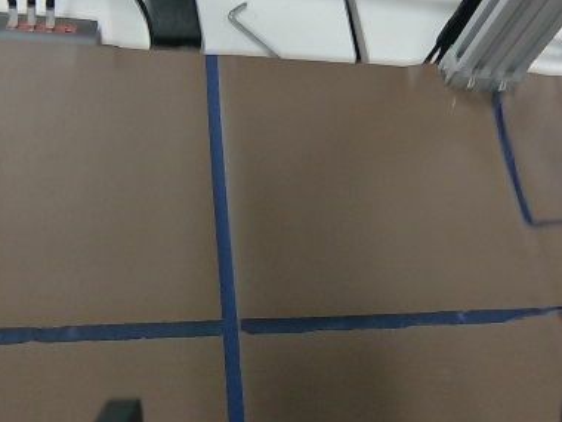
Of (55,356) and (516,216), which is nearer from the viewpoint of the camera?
(55,356)

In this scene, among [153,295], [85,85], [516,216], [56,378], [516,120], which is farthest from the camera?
[516,120]

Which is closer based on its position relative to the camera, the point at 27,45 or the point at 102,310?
the point at 102,310

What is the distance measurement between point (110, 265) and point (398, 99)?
27.2cm

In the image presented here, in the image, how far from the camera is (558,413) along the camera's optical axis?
0.475 metres

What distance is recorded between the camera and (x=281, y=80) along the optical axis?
0.552 metres

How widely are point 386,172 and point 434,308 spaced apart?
112mm

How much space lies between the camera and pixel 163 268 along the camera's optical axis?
46.0cm

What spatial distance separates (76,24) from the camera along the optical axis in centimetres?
56.1

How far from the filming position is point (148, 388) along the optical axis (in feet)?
1.394

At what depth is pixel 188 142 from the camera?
0.508 m

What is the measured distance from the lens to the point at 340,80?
56.6cm

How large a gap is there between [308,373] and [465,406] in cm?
10.9

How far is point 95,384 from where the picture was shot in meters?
0.420

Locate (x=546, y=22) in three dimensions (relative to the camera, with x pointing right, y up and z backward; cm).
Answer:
(20.9, 14.7, -52.4)

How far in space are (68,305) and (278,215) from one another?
154 mm

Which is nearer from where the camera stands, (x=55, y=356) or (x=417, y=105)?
(x=55, y=356)

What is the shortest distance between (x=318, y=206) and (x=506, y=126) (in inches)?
7.71

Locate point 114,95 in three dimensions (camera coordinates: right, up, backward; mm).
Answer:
(-124, 86, -512)

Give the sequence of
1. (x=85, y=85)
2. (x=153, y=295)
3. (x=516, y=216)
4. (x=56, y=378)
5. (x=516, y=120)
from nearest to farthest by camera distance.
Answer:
(x=56, y=378) < (x=153, y=295) < (x=85, y=85) < (x=516, y=216) < (x=516, y=120)

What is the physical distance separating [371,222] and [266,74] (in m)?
0.149

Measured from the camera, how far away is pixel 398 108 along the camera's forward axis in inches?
22.29

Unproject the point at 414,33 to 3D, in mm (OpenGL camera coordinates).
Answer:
(144, 190, -721)
